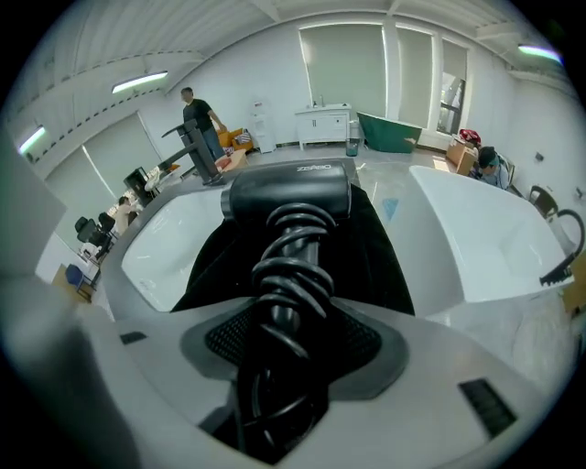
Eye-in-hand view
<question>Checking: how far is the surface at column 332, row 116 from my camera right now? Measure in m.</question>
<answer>2.06</answer>
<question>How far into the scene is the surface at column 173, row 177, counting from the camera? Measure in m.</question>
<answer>2.98</answer>
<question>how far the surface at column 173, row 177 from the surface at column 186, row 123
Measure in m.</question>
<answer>4.26</answer>
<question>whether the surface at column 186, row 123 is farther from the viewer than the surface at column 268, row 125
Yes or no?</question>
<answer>no</answer>
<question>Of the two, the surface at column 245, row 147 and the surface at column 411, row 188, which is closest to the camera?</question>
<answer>surface at column 411, row 188</answer>
